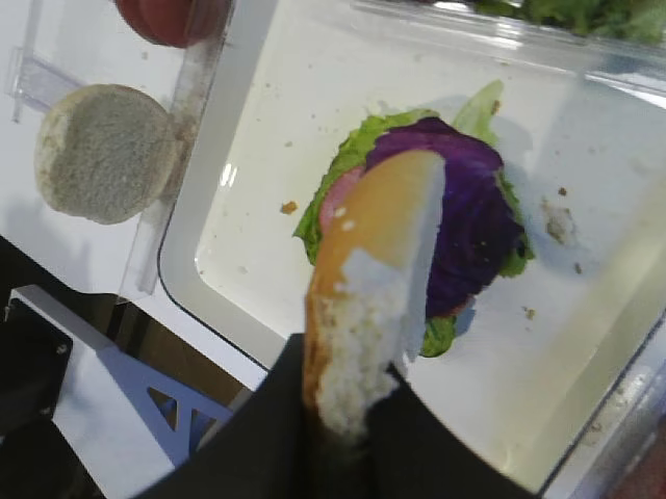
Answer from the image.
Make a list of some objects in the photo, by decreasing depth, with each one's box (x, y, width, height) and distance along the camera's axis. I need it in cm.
clear plastic container: [5, 0, 228, 300]; 37.2 cm
green lettuce leaf: [293, 109, 145, 155]; 26.1 cm
green lettuce leaf: [420, 317, 36, 41]; 25.9 cm
green lettuce leaf: [452, 80, 82, 198]; 25.6 cm
pink ham slice: [318, 166, 45, 68]; 24.9 cm
clear plastic container: [545, 319, 121, 180]; 24.9 cm
white tray: [160, 0, 506, 492]; 23.8 cm

